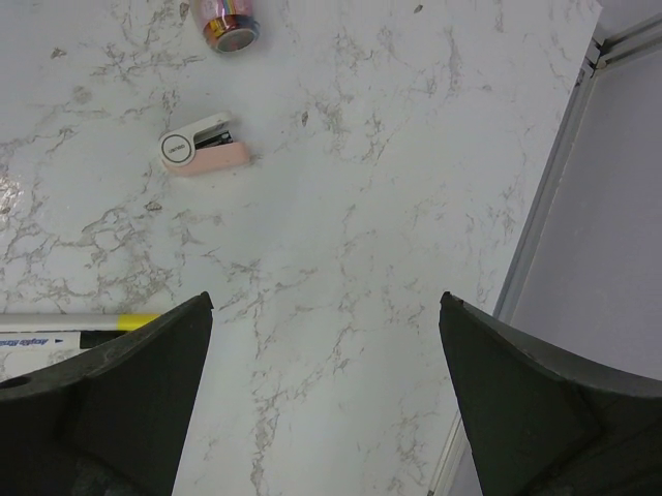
How long is the pale pink stapler please? Roughly is fine. Looks like 2 inches.
